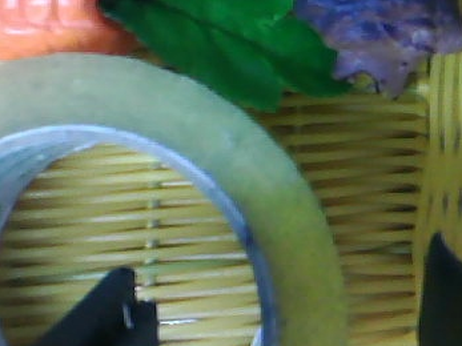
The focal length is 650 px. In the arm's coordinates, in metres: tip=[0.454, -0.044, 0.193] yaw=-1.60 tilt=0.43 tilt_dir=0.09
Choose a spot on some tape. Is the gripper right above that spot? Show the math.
Tape: at (302, 268)
Going straight down, the gripper lands at: (291, 297)
Error right in the image: about 0.002 m
Error up in the image: about 0.006 m
Image right, in the arm's axes = (cos(yaw), sin(yaw)) = (cos(-1.60), sin(-1.60)) = (-0.029, -1.000)
Image up, in the arm's axes = (-sin(yaw), cos(yaw)) = (1.000, -0.029)
Move = error right * image right + error up * image up = 0.002 * (-0.029, -1.000) + 0.006 * (1.000, -0.029) = (0.006, -0.002) m
New position = tip + move = (0.454, -0.044) + (0.006, -0.002) = (0.460, -0.046) m
Length of the move = sqrt(0.006^2 + (-0.002)^2) = 0.006 m
Lined up (within 0.02 m)? 0.006 < 0.02, so yes
